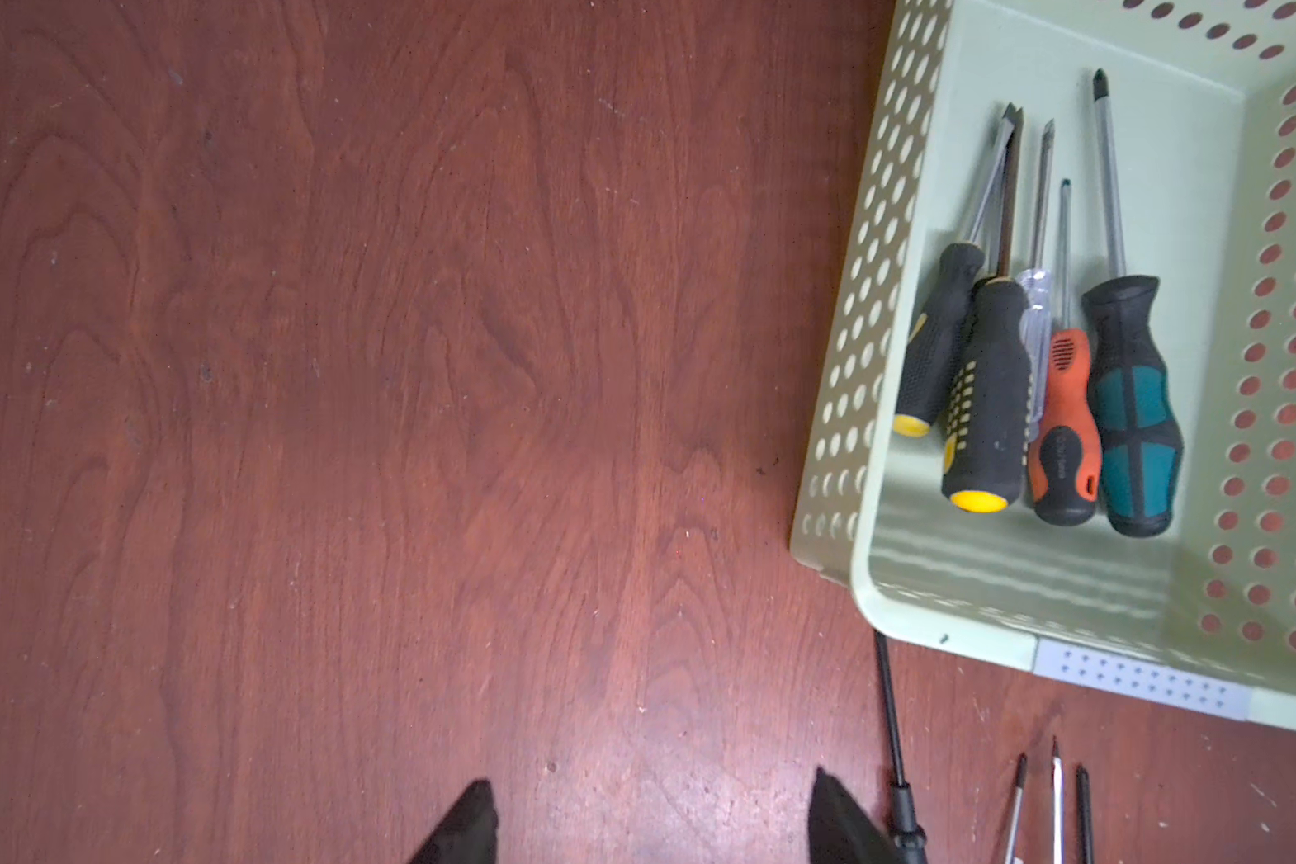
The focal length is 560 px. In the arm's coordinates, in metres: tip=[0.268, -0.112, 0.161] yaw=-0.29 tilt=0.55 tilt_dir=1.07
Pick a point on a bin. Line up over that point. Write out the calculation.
Bin: at (863, 315)
Spot straight below the gripper: (618, 620)
Error right in the picture ≈ 0.095 m
Error up in the picture ≈ 0.116 m
Picture right, in the arm's axes = (cos(yaw), sin(yaw)) = (cos(-0.29), sin(-0.29)) = (0.958, -0.286)
Picture up, in the arm's axes = (-sin(yaw), cos(yaw)) = (0.286, 0.958)
Move = error right × picture right + error up × picture up = 0.095 × (0.958, -0.286) + 0.116 × (0.286, 0.958) = (0.124, 0.084) m
Target = tip + move = (0.268, -0.112) + (0.124, 0.084) = (0.392, -0.028) m
Distance to move = √(0.124² + 0.084²) = 0.150 m
Lined up before the move (within 0.02 m)? 0.150 ≥ 0.02, so no
